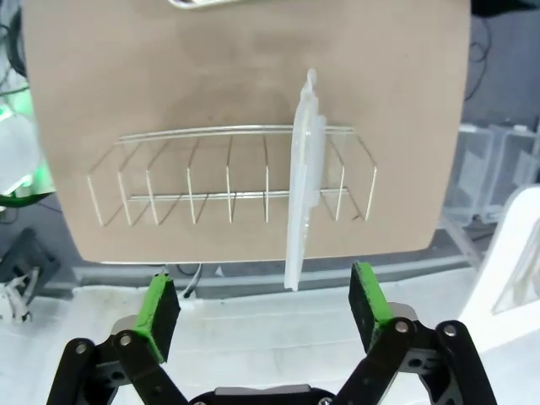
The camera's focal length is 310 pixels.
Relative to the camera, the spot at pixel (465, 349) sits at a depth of 7.8 centimeters.
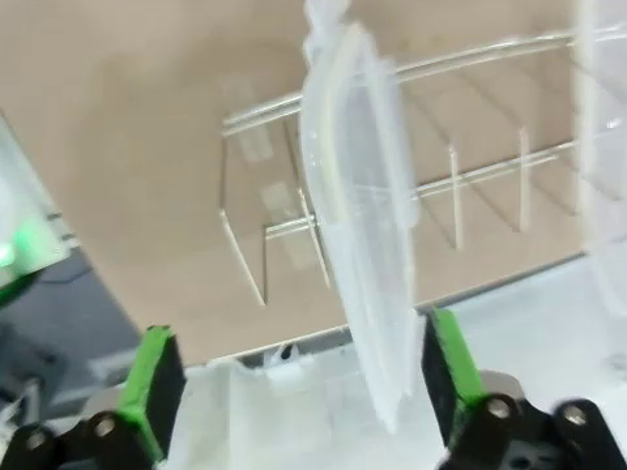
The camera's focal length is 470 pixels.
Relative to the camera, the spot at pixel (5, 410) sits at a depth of 143.5 centimeters.
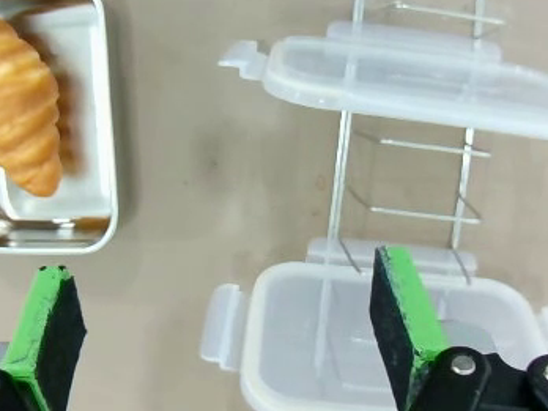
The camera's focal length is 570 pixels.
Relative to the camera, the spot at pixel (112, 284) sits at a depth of 42.9 centimeters.
